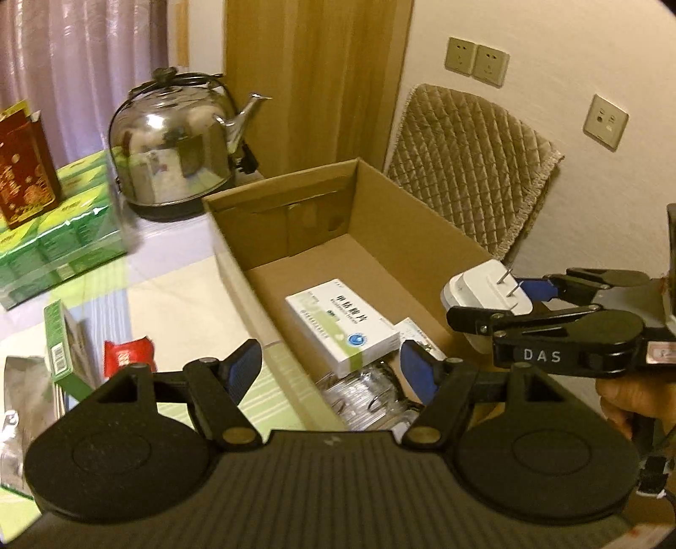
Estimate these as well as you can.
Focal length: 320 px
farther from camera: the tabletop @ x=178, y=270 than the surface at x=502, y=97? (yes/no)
no
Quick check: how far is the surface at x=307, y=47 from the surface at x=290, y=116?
about 0.141 m
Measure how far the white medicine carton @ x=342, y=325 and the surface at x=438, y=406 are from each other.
about 0.236 m
